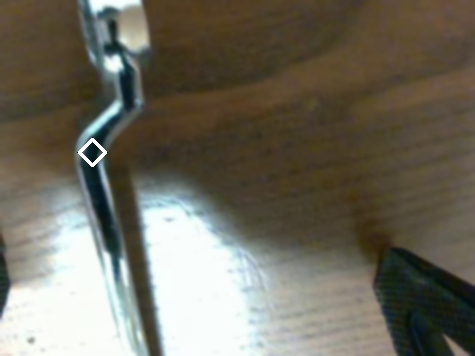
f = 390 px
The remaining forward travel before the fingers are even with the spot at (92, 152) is 0.005 m.
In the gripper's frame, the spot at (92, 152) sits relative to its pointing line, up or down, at 0.032 m up.
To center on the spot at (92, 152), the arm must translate left.
